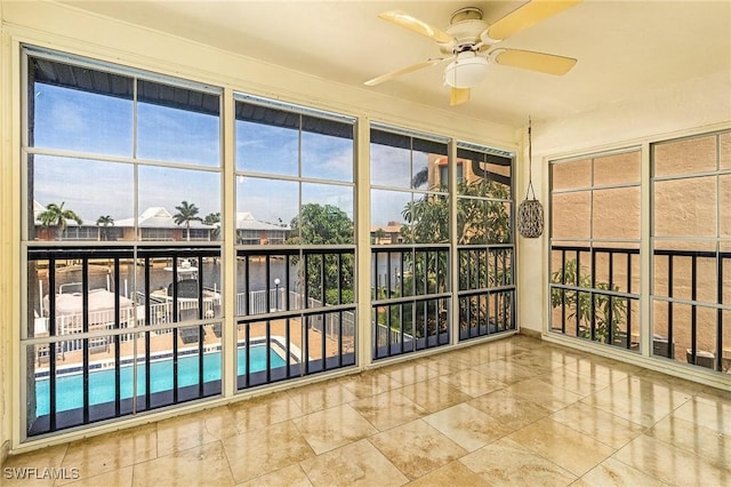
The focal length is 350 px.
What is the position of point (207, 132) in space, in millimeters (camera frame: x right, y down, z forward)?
(-1291, -909, 2885)

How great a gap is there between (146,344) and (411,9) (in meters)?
3.08

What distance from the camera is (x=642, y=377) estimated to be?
3.45 meters

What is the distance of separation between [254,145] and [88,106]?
1.15 m

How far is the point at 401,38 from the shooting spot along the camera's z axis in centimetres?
263

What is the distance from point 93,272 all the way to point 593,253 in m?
5.01

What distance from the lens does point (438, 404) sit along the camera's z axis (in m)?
2.91

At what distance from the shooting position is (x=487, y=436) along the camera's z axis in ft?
8.00

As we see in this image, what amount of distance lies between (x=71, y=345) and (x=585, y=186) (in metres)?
5.29

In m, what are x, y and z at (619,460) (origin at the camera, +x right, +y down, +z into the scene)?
(1.56, 1.33, 2.17)

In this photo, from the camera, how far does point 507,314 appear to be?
4.94 m

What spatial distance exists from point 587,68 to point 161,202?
12.3 ft

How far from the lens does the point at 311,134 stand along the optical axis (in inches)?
132

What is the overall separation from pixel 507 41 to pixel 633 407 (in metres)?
3.05

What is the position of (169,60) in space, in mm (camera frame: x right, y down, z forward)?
(-1479, -1384, 2670)

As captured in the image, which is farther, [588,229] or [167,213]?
[588,229]

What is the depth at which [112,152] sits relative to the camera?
8.37ft

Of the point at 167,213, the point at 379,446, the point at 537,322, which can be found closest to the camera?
the point at 379,446

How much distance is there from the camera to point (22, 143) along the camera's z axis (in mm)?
2273

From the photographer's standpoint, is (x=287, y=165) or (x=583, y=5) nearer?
(x=583, y=5)

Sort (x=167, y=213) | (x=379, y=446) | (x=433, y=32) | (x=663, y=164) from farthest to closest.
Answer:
1. (x=663, y=164)
2. (x=167, y=213)
3. (x=379, y=446)
4. (x=433, y=32)

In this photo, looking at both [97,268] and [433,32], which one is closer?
[433,32]

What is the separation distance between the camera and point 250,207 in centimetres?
308
